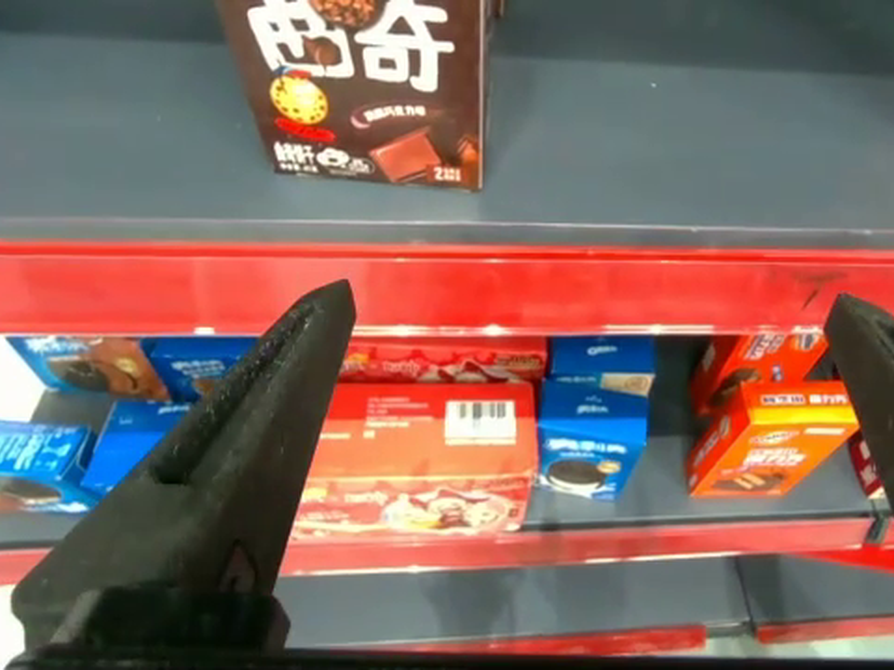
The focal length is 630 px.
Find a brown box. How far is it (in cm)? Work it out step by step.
Location: (365, 90)
Edge pixels: (246, 94), (485, 94)
Span in pixels = 485 - 246 = 239 px
Real span ≈ 8.8 cm
Depth = focal length × real span / span in pixels = 630 × 8.8 / 239 = 23.2 cm
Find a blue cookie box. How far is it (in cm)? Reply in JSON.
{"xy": [142, 419], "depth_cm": 55.9}
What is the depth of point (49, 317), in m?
0.257
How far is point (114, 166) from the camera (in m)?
0.260
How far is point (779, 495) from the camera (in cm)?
65.2
